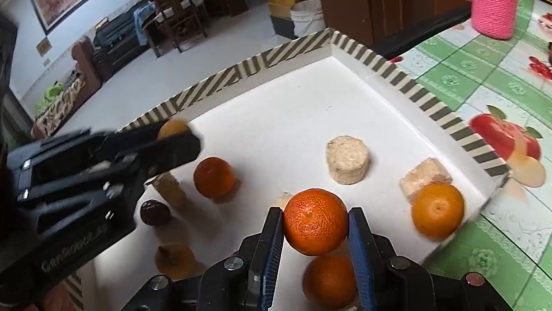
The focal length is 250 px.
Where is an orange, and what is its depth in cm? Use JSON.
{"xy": [314, 214], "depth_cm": 10.8}
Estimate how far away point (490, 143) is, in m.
0.179
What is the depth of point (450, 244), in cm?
13.8
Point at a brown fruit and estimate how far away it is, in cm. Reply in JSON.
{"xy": [176, 260], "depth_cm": 13.2}
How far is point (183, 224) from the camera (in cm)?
17.2
